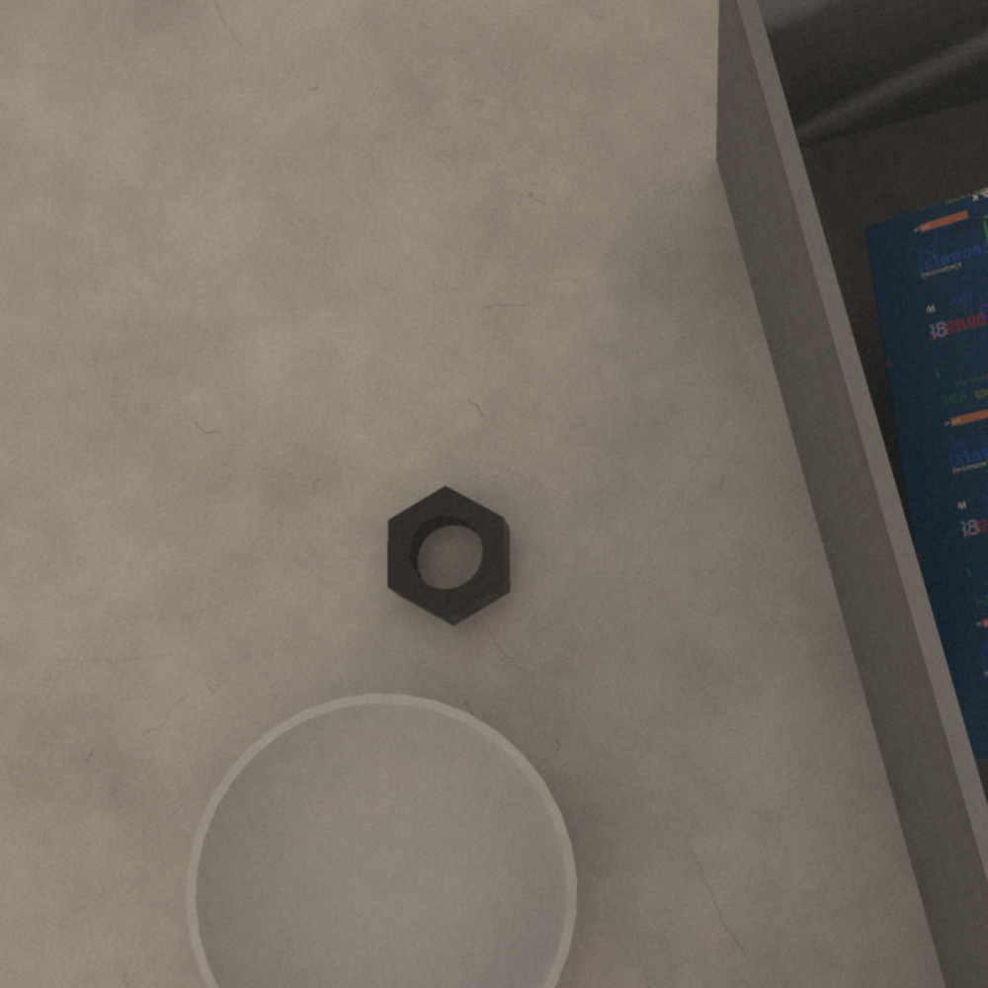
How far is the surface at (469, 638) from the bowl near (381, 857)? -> 7.7cm
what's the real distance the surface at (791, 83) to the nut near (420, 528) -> 18.5cm
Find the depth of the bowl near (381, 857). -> 65.6cm
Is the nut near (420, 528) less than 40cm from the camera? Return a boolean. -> false
